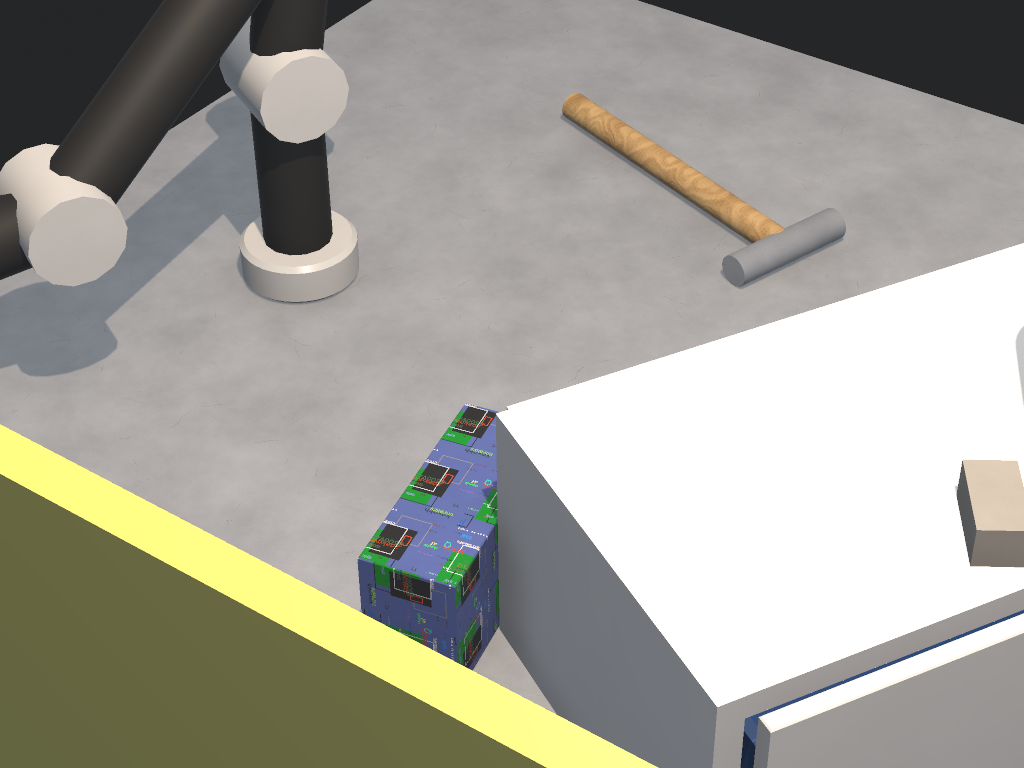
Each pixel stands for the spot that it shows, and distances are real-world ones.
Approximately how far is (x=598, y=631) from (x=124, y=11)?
8.706ft

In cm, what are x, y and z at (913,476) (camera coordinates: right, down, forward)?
(23.0, 5.3, 116.4)

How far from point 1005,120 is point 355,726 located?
126.4 cm

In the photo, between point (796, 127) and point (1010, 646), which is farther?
point (796, 127)

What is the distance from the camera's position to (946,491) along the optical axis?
1.154 meters

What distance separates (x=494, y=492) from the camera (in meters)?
1.288

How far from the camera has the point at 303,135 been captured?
1.515 metres

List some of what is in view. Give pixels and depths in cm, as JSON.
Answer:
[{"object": "block", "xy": [992, 512], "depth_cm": 110.0}, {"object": "hammer", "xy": [712, 198], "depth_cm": 167.4}]

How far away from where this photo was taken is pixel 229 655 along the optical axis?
2.365ft

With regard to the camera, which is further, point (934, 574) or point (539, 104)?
point (539, 104)

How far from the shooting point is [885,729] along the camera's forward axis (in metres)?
1.089

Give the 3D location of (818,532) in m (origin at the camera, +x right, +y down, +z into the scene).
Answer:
(0.170, 0.082, 1.128)

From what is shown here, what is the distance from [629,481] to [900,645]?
18.4 cm

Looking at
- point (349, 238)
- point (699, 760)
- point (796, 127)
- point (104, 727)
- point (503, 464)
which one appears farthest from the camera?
point (796, 127)

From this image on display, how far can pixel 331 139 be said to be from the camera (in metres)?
1.791

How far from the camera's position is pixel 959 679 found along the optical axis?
1093 millimetres

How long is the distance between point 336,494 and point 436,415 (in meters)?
0.109

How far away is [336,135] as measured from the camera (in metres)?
1.796
